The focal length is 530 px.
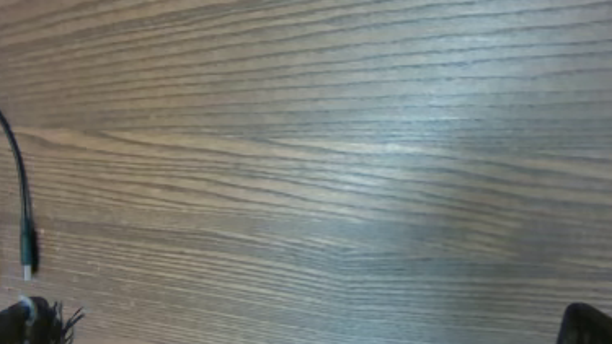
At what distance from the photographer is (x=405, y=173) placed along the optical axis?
35.3 cm

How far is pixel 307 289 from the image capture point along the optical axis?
0.380m

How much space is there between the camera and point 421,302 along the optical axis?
358 mm

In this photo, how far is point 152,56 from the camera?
1.308ft

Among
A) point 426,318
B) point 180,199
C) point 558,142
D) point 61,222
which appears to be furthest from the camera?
point 61,222

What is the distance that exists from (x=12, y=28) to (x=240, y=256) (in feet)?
0.883

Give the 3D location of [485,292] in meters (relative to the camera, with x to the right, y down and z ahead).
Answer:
(0.116, 0.078, 0.346)

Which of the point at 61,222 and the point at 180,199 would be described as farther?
the point at 61,222

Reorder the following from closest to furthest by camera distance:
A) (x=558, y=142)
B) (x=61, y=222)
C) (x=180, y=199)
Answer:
(x=558, y=142) → (x=180, y=199) → (x=61, y=222)

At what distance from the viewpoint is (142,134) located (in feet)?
1.334

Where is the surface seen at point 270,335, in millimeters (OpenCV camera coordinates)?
(-26, 117, 391)

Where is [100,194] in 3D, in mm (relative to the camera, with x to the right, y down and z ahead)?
(-162, 17, 422)

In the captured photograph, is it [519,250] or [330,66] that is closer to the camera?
[519,250]

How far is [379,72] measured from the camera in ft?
1.154

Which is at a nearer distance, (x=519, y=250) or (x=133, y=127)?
(x=519, y=250)

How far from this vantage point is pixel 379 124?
1.164 ft

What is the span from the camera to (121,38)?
1.329ft

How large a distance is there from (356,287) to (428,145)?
0.358 feet

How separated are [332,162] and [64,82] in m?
0.228

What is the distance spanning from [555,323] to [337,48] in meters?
0.227

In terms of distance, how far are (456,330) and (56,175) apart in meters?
0.327

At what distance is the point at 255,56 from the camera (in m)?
0.376

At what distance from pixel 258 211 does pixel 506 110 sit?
18.3 cm
